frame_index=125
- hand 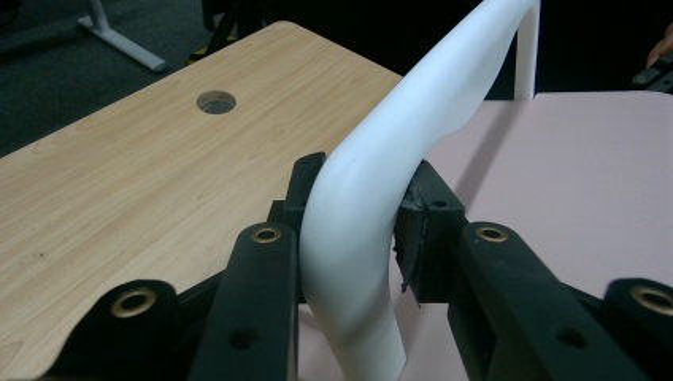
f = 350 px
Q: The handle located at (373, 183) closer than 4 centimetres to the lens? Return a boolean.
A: False
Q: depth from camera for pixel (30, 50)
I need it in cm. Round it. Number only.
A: 144
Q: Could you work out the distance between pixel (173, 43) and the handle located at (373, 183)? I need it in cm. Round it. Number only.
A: 187
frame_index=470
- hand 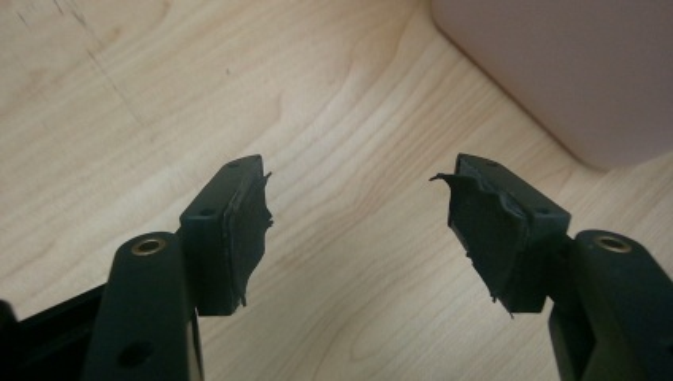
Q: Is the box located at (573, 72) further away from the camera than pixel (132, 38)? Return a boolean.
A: False
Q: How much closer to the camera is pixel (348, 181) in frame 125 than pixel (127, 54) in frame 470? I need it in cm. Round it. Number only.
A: 11
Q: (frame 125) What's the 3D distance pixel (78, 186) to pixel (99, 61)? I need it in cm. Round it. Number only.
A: 147
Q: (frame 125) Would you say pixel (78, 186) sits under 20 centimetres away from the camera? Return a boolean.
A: False
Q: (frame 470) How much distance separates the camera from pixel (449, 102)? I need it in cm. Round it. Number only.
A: 20
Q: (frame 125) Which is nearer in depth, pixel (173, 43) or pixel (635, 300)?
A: pixel (635, 300)
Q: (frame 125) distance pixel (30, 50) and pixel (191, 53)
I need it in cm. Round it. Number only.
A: 63
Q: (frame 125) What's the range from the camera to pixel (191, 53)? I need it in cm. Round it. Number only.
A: 160
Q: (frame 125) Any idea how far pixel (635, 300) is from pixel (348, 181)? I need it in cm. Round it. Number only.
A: 6
